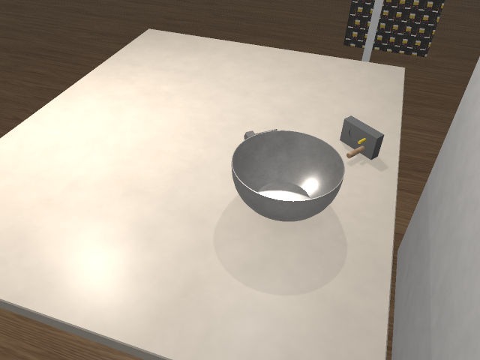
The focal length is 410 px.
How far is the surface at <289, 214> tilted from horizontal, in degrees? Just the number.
75

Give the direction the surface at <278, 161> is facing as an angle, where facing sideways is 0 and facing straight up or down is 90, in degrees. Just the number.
35

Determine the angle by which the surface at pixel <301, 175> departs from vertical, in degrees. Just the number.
46

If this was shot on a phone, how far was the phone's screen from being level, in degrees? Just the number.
49

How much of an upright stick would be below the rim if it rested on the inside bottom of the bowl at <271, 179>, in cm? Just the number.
9.6

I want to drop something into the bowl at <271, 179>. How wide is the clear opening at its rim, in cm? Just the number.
20.4

